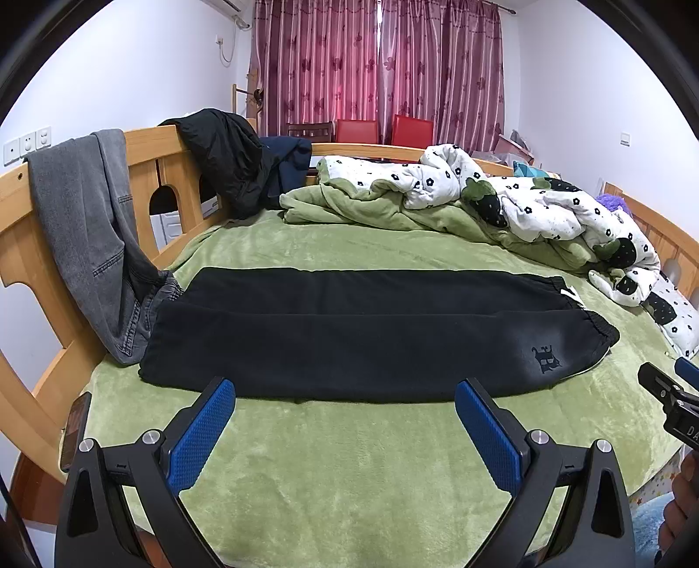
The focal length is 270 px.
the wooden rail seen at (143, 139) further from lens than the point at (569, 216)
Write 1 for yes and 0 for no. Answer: 0
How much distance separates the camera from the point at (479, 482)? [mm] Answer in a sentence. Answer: Relative to the camera, the point at (479, 482) sits at a depth of 234 millimeters.
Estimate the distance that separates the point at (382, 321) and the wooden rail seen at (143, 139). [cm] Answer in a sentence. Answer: A string stretched from the point at (382, 321) to the wooden rail seen at (143, 139) would measure 67.2 centimeters.
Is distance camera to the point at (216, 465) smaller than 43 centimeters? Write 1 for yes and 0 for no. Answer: 1
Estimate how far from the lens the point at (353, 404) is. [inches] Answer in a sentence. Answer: The distance from the camera to the point at (353, 404) is 13.2 inches.
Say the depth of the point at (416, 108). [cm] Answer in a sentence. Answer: The camera is separated from the point at (416, 108) by 186.5 centimeters.
